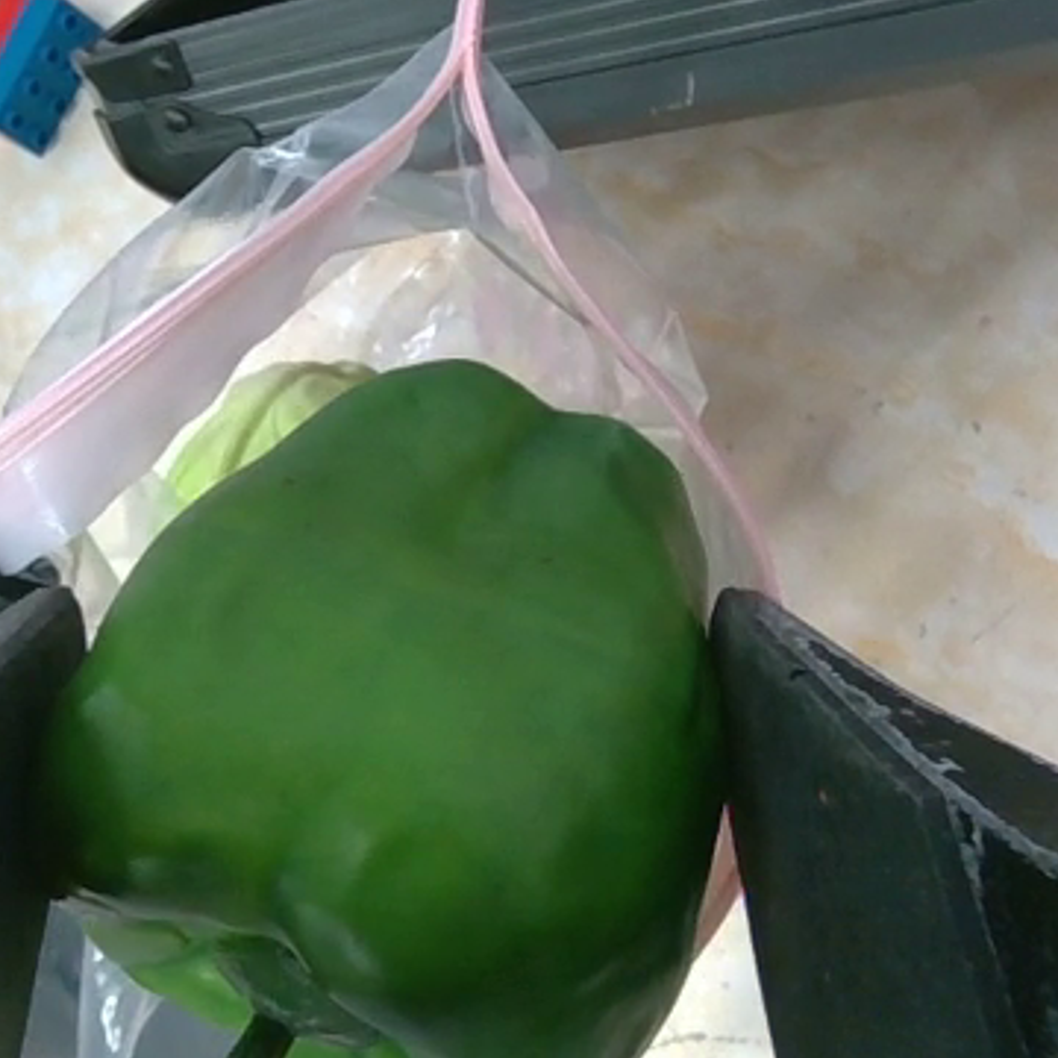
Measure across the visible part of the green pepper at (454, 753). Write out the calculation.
Real size ≈ 6.6 cm
Endpoints: (75, 681), (719, 805)
Size in the image = √((719 - 75)² + (805 - 681)²) = 656 px
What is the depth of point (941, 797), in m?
0.09
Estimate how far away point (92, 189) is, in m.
0.54
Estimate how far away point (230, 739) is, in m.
0.12
